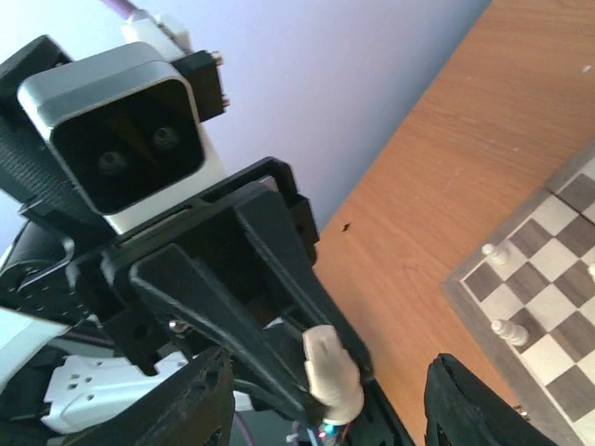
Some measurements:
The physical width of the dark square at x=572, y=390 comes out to 28 mm.
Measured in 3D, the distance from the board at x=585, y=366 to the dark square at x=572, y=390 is 20 mm.
